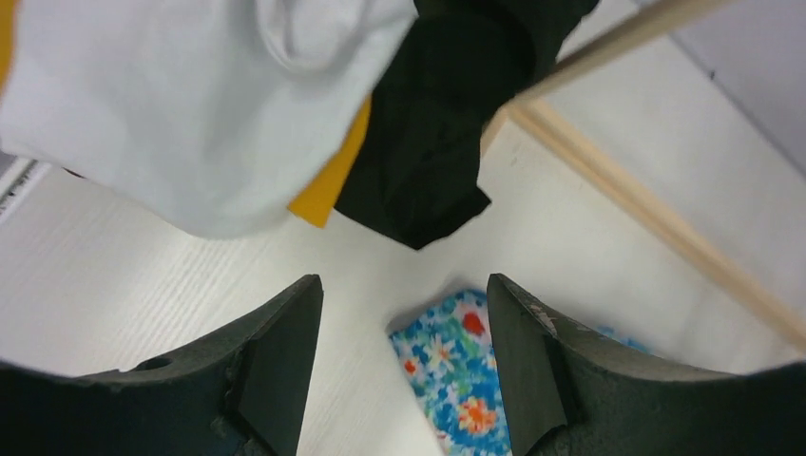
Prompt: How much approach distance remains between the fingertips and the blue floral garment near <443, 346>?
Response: Estimated 0.091 m.

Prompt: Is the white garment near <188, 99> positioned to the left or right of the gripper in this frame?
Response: Left, judging by the image.

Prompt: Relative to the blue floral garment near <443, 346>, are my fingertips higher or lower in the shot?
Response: The fingertips are higher in the shot.

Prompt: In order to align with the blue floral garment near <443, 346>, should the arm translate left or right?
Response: My answer: right.

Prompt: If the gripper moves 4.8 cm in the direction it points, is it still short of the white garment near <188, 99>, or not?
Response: Yep

